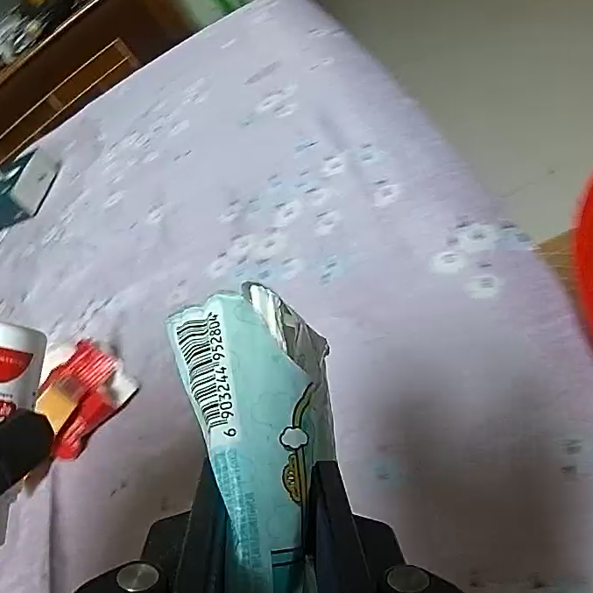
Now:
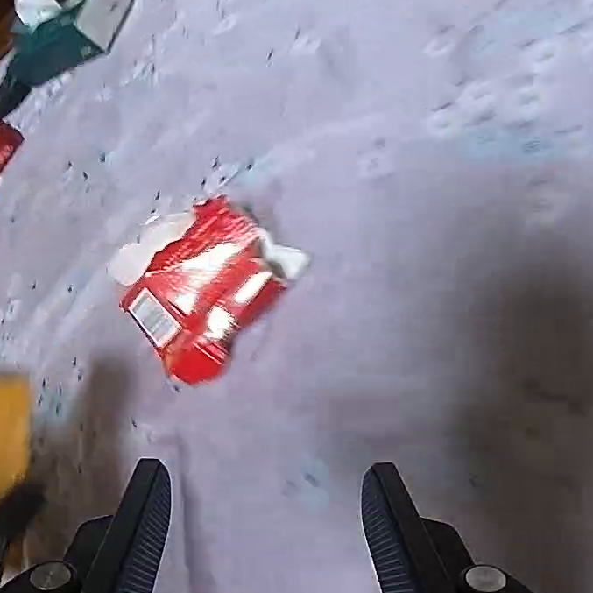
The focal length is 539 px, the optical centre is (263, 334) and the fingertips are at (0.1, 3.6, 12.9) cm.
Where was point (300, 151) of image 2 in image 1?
[139, 291]
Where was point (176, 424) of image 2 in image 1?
[49, 490]
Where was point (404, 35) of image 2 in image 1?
[211, 207]
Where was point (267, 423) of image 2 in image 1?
[102, 481]
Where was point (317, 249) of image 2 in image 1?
[138, 359]
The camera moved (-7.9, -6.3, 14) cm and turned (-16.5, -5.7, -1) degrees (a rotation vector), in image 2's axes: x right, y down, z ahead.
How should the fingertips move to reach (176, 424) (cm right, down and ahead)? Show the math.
In image 1: (49, 490)
Lens distortion: too large to triangulate
Estimated depth ≈ 27.3 cm
Right of the camera = (x - centre x) · depth / focal length = (176 - 263) · 27.3 / 539 = -4.4 cm
Down from the camera = (y - centre y) · depth / focal length = (424 - 334) · 27.3 / 539 = 4.6 cm
From the fingertips = (right, down, depth) - fingertips = (-4.4, 4.6, 27.3) - (0.1, 3.6, 12.9) = (-4.5, 1.0, 14.4) cm
Would the fingertips close on that exact spot? no
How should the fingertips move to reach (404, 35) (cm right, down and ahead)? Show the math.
In image 1: (211, 207)
Lens distortion: too large to triangulate
Estimated depth ≈ 26.4 cm
Right of the camera ≈ 8.0 cm
Down from the camera ≈ -17.0 cm
From the fingertips = (right, down, depth) - fingertips = (8.0, -17.0, 26.4) - (0.1, 3.6, 12.9) = (7.9, -20.6, 13.5) cm
Would the fingertips close on that exact spot? no
